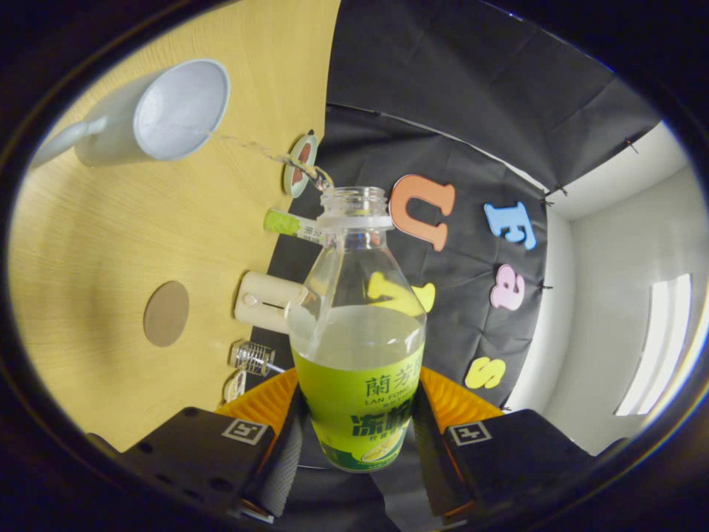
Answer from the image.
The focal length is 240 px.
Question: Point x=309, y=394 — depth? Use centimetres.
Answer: 10.0

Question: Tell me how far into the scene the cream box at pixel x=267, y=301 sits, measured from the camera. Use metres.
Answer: 0.492

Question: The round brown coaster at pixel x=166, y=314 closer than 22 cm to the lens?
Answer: nope

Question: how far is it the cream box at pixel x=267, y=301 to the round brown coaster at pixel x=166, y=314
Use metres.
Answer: 0.240

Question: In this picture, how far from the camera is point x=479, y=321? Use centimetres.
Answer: 92.9

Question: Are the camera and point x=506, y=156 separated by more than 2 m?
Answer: nope

